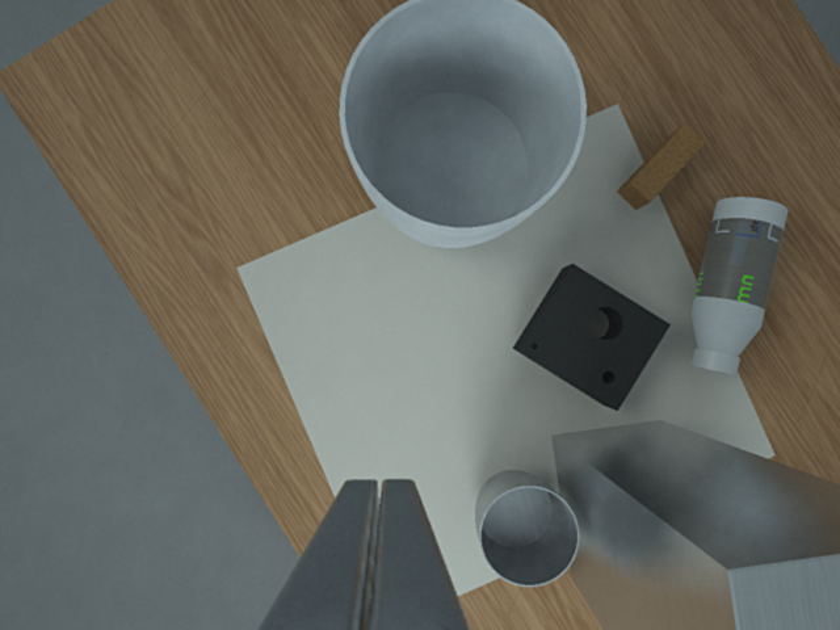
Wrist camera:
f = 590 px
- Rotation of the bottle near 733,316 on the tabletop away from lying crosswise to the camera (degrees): 76
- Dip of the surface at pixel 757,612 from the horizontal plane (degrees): 0
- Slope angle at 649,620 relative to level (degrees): 90
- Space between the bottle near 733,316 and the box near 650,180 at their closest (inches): 1.4
